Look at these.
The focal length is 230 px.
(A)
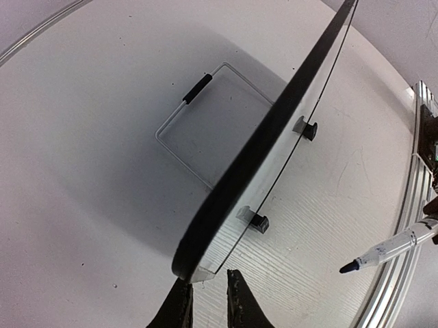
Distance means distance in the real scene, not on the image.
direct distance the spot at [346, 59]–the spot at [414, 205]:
13 inches.
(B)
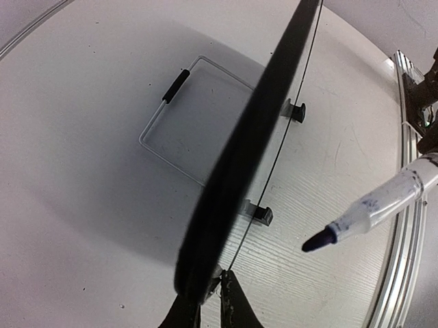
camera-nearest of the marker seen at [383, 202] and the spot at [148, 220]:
The marker seen at [383, 202].
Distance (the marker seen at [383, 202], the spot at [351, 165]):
13 inches.
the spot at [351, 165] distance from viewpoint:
13 inches.
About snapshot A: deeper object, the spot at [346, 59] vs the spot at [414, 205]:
The spot at [346, 59].
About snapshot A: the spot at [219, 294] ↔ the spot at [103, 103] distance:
11 inches.
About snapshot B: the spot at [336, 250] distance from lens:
10 inches.
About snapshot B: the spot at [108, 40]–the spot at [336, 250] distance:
17 inches.
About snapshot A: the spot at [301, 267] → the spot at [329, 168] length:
6 inches.
